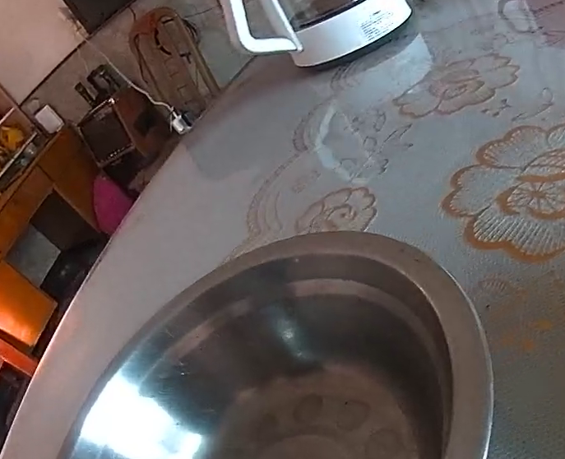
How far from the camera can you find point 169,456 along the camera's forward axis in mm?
191

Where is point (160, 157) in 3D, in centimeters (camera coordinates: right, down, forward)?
(-54.1, -33.4, 219.6)

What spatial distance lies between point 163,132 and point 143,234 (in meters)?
2.09

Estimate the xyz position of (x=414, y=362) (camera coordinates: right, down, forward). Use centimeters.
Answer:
(4.3, 4.3, 15.5)

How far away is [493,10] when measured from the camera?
422mm

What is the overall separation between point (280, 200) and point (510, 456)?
0.784 ft

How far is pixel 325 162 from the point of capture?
1.147ft

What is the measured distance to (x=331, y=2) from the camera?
47.0 centimetres

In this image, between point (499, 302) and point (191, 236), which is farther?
point (191, 236)

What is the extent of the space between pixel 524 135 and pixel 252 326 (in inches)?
7.11

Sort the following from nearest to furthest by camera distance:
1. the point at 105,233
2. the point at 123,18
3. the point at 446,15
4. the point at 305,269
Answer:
1. the point at 305,269
2. the point at 446,15
3. the point at 123,18
4. the point at 105,233

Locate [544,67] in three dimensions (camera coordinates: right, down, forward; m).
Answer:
(0.167, -0.122, 0.302)

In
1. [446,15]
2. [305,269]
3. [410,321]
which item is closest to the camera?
[410,321]

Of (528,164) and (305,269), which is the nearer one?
(305,269)

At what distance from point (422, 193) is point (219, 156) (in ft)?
0.84

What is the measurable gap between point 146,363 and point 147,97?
7.715 ft

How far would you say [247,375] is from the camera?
198 mm

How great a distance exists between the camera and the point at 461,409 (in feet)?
0.34

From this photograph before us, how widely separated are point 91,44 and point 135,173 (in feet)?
2.36

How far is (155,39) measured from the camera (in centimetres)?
211.8

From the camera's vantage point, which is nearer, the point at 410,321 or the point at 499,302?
the point at 410,321

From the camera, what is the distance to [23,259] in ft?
9.34

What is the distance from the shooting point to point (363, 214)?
0.28 m
